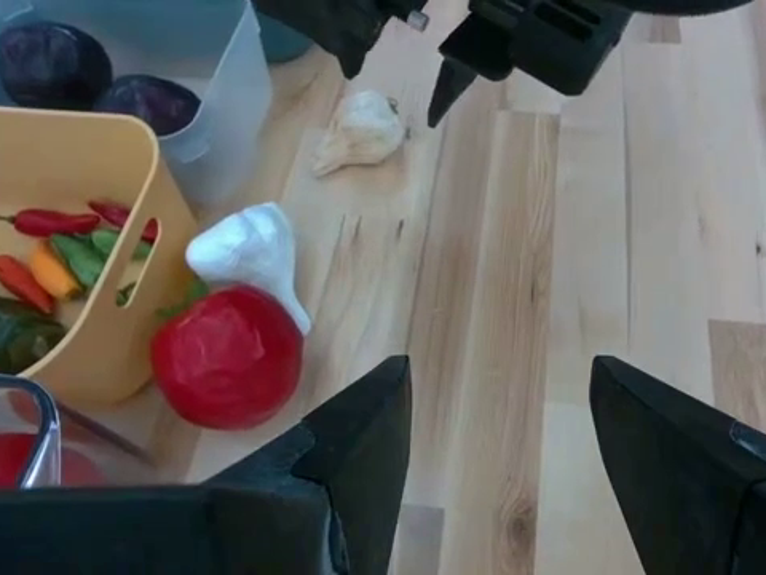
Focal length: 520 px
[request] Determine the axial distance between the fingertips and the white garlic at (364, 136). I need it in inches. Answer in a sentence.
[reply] For the fingertips to be even with the white garlic at (364, 136), the arm must advance 9.2 inches.
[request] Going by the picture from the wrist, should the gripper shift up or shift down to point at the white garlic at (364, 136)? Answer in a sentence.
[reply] To aim directly at the white garlic at (364, 136), the end effector must shift, in its own camera frame, up.
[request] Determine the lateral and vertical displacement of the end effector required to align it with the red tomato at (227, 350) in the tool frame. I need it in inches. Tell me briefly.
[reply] You'd move 4.3 inches to the left and 1.8 inches down.
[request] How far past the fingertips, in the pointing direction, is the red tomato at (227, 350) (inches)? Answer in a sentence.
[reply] The along-axis distance from the fingertips to the red tomato at (227, 350) works out to 4.1 inches.
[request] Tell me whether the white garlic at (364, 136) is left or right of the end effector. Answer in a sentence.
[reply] To reach the white garlic at (364, 136), the hand has to go left.
